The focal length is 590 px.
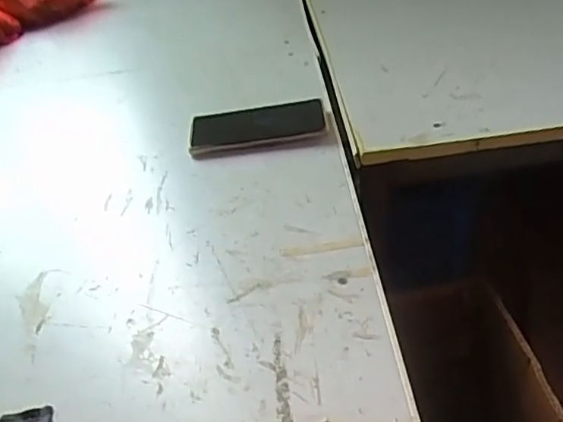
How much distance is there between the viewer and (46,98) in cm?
83.7

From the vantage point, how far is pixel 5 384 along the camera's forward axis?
18.02 inches

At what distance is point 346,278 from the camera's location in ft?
1.647

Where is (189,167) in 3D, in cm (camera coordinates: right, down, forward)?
(-10.3, -4.9, 66.1)

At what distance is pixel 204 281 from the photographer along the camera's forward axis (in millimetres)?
519

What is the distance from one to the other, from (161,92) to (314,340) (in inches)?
18.15

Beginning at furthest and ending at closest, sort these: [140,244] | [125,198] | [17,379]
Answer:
1. [125,198]
2. [140,244]
3. [17,379]

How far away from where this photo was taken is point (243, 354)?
1.494ft

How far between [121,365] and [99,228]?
17.0 centimetres

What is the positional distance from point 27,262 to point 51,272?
29 mm

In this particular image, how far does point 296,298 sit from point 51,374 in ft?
0.660

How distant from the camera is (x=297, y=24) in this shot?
86.7 centimetres

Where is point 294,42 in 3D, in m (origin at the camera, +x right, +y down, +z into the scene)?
(0.018, -0.233, 0.823)

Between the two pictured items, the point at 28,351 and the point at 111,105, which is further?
the point at 111,105

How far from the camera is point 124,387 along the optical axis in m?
0.444

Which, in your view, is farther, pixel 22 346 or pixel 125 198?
pixel 125 198

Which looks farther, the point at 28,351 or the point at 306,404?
the point at 28,351

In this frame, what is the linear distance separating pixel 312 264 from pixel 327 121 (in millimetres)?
209

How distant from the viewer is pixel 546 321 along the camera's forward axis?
1.136 metres

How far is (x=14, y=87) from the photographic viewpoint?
0.869m

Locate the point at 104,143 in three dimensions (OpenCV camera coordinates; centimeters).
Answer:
(-21.6, -8.3, 72.2)

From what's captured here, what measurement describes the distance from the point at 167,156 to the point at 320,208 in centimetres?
20.7

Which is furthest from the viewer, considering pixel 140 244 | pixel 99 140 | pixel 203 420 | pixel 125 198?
pixel 99 140
